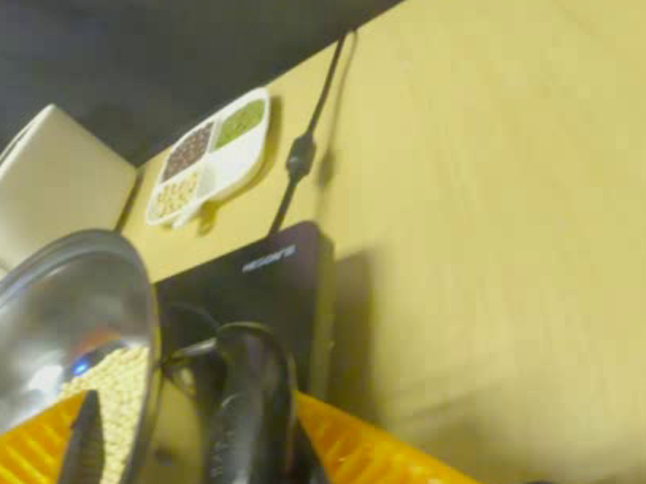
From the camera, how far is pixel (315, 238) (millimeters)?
272
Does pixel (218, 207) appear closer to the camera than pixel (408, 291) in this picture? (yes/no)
No
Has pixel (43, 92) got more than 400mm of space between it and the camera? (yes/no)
Yes
